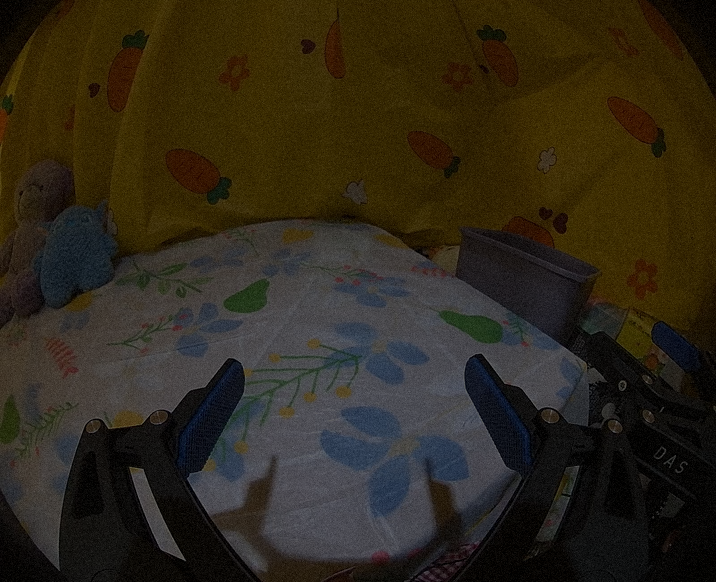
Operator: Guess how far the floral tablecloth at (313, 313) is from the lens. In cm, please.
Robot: The depth is 32.1 cm.
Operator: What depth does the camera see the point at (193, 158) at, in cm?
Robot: 44.9 cm, roughly.
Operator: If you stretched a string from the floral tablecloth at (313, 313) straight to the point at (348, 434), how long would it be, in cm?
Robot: I'd say 16.5 cm.
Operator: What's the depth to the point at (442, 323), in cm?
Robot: Looks like 31.5 cm.
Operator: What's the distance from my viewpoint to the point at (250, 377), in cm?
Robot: It's about 22.3 cm away.
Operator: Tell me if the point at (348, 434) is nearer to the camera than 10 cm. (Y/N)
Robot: N.
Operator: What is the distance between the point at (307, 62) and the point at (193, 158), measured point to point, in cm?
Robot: 29.9 cm
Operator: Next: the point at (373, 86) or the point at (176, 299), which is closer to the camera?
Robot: Should be the point at (176, 299).
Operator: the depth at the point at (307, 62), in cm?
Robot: Maybe 35.9 cm.
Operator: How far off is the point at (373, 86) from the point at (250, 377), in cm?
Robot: roughly 62.7 cm
